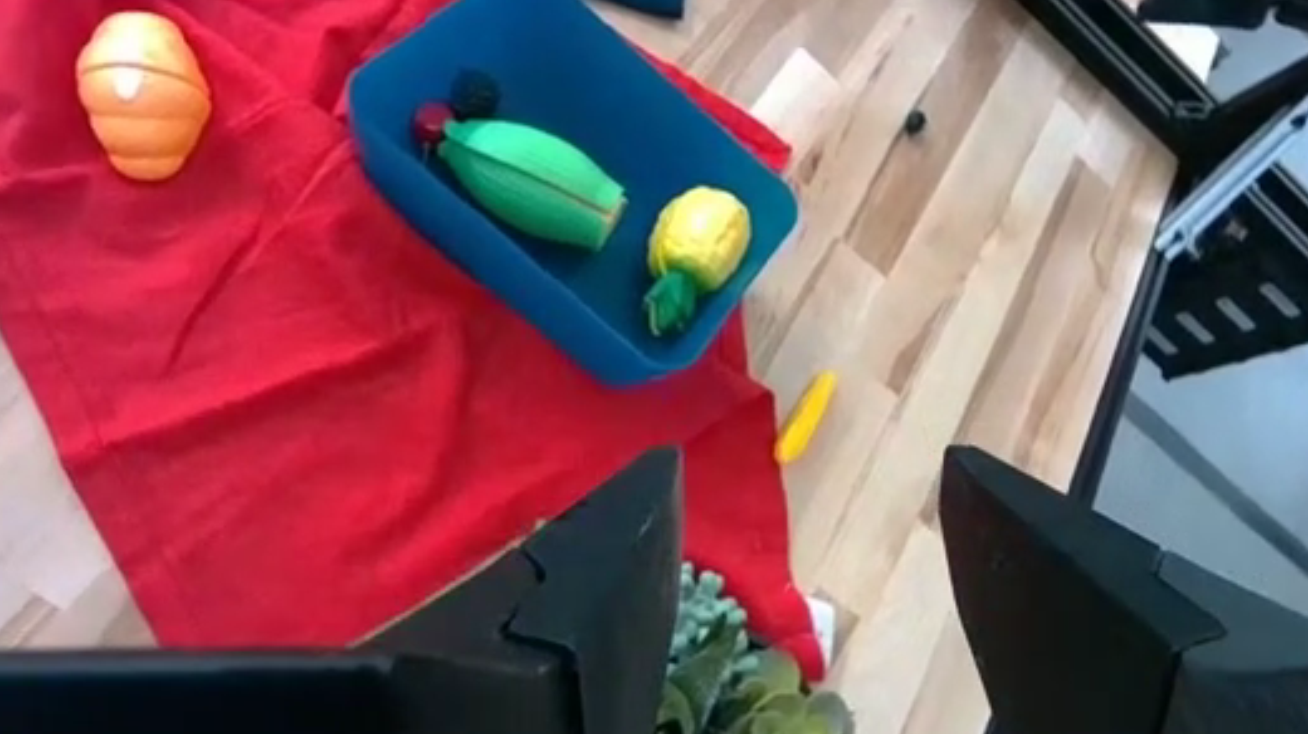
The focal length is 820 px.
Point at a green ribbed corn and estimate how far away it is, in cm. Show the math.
Pixel: (526, 174)
Edge pixels: (445, 137), (616, 222)
Span in pixels = sqrt((616 - 445)^2 + (222 - 137)^2) = 191 px
Real span: about 8.9 cm
Distance from the camera = focal length * real span / span in pixels = 820 * 8.9 / 191 = 38.2 cm
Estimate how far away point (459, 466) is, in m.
0.376
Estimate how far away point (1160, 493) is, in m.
1.875
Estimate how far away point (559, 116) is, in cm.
44.2
